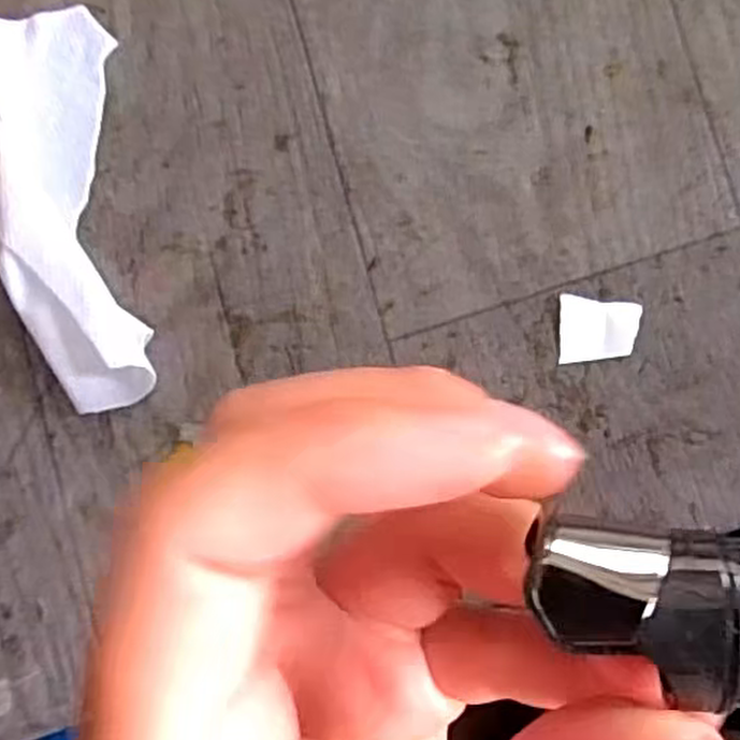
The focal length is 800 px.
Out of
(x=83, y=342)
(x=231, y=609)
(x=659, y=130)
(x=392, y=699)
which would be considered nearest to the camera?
(x=231, y=609)

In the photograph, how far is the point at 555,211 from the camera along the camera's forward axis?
0.902 ft

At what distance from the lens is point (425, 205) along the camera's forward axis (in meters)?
0.287

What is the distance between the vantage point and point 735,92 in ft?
0.866

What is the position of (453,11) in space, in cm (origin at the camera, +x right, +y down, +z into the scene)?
(3.2, -12.5, 29.5)

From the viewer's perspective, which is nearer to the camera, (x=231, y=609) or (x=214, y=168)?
(x=231, y=609)

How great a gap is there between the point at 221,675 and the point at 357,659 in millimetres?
33

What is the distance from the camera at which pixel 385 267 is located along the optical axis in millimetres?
287

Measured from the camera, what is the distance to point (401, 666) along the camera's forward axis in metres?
0.133

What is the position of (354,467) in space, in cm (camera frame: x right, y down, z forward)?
(-0.1, 1.2, 9.7)

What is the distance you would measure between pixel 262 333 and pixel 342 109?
0.084m

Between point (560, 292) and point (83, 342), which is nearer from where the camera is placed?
point (560, 292)

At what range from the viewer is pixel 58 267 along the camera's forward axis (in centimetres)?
30.5

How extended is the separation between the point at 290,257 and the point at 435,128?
0.068 meters

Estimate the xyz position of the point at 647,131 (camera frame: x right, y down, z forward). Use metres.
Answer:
(0.096, -0.081, 0.271)

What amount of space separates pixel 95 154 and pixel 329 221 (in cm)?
9.0

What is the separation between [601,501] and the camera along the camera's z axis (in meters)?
0.256

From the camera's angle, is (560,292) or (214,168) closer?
(560,292)

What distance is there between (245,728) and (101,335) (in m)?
0.211

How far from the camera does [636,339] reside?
0.854ft

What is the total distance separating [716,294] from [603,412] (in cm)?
5.5

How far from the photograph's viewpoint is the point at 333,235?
29.4 cm

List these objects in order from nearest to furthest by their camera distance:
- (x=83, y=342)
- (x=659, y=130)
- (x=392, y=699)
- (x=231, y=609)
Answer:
(x=231, y=609)
(x=392, y=699)
(x=659, y=130)
(x=83, y=342)
